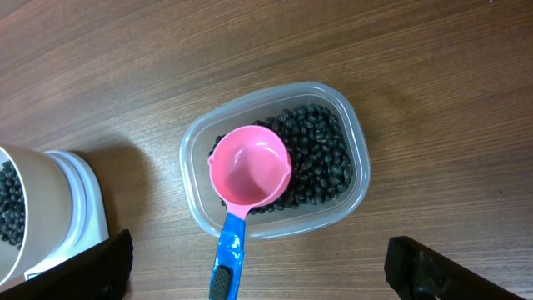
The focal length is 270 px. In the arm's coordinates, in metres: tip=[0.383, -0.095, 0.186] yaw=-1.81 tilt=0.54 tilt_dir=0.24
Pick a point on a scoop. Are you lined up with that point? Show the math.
Scoop: at (251, 167)
Going straight down, the gripper lands at: (310, 195)
Gap right in the image: about -0.058 m
Gap up in the image: about 0.024 m
Image right, in the arm's axes = (cos(yaw), sin(yaw)) = (cos(-1.81), sin(-1.81)) = (-0.237, -0.972)
Image up, in the arm's axes = (-sin(yaw), cos(yaw)) = (0.972, -0.237)
Move = gap right * image right + gap up * image up = -0.058 * (-0.237, -0.972) + 0.024 * (0.972, -0.237) = (0.037, 0.051) m
Goal = tip + move = (0.383, -0.095) + (0.037, 0.051) = (0.420, -0.044) m
Distance to move = sqrt(0.037^2 + 0.051^2) = 0.063 m
Lined up (within 0.02 m)? 0.063 >= 0.02, so no
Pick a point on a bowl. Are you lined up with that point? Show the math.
Bowl: at (43, 180)
Going straight down, the gripper lands at: (310, 195)
Gap right in the image: about -0.288 m
Gap up in the image: about 0.008 m
Image right, in the arm's axes = (cos(yaw), sin(yaw)) = (cos(-1.81), sin(-1.81)) = (-0.237, -0.972)
Image up, in the arm's axes = (-sin(yaw), cos(yaw)) = (0.972, -0.237)
Move = gap right * image right + gap up * image up = -0.288 * (-0.237, -0.972) + 0.008 * (0.972, -0.237) = (0.076, 0.278) m
Goal = tip + move = (0.383, -0.095) + (0.076, 0.278) = (0.459, 0.183) m
Distance to move = sqrt(0.076^2 + 0.278^2) = 0.288 m
Lined up (within 0.02 m)? 0.288 >= 0.02, so no
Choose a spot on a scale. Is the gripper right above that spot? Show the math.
Scale: at (87, 233)
Going straight down, the gripper lands at: (310, 195)
Gap right in the image: about -0.288 m
Gap up in the image: about -0.064 m
Image right, in the arm's axes = (cos(yaw), sin(yaw)) = (cos(-1.81), sin(-1.81)) = (-0.237, -0.972)
Image up, in the arm's axes = (-sin(yaw), cos(yaw)) = (0.972, -0.237)
Move = gap right * image right + gap up * image up = -0.288 * (-0.237, -0.972) + (-0.064) * (0.972, -0.237) = (0.006, 0.295) m
Goal = tip + move = (0.383, -0.095) + (0.006, 0.295) = (0.389, 0.200) m
Distance to move = sqrt(0.006^2 + 0.295^2) = 0.295 m
Lined up (within 0.02 m)? 0.295 >= 0.02, so no
